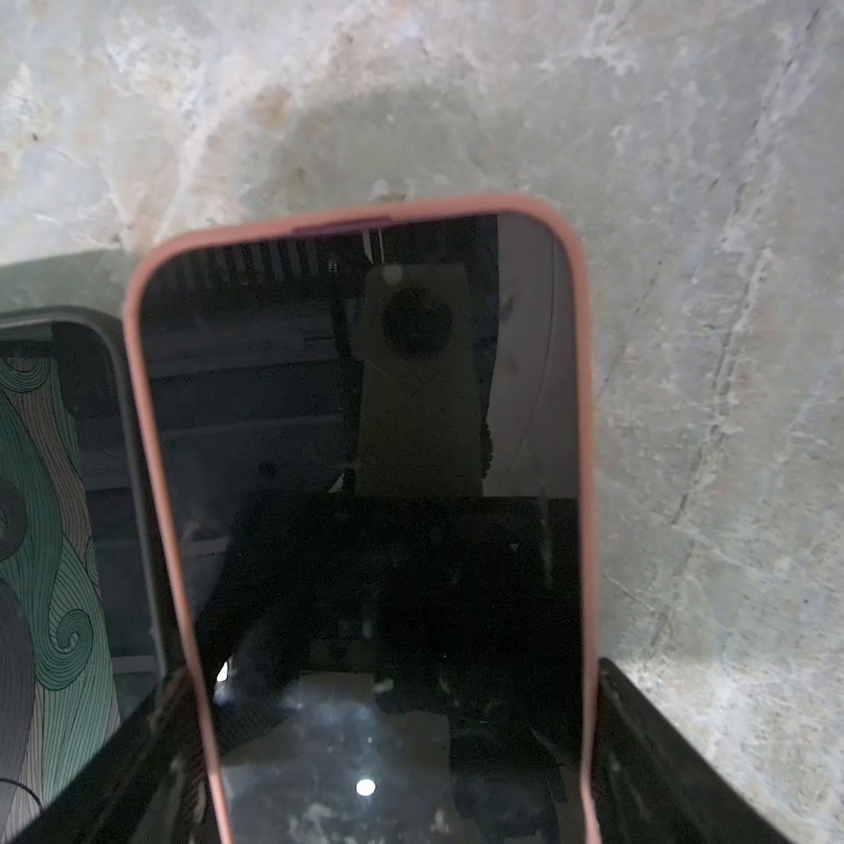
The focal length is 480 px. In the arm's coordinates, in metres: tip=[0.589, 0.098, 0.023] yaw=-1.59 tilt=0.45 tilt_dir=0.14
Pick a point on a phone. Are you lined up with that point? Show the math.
Phone: pixel (325, 657)
Going straight down, the gripper lands at: (387, 686)
Error right in the image ≈ -0.010 m
Error up in the image ≈ 0.011 m
Image right, in the arm's axes = (cos(yaw), sin(yaw)) = (cos(-1.59), sin(-1.59)) = (-0.019, -1.000)
Image up, in the arm's axes = (-sin(yaw), cos(yaw)) = (1.000, -0.019)
Move = error right × image right + error up × image up = -0.010 × (-0.019, -1.000) + 0.011 × (1.000, -0.019) = (0.011, 0.010) m
Goal = tip + move = (0.589, 0.098) + (0.011, 0.010) = (0.600, 0.108) m
Length of the move = √(0.011² + 0.010²) = 0.015 m
Lined up (within 0.02 m)? 0.015 < 0.02, so yes
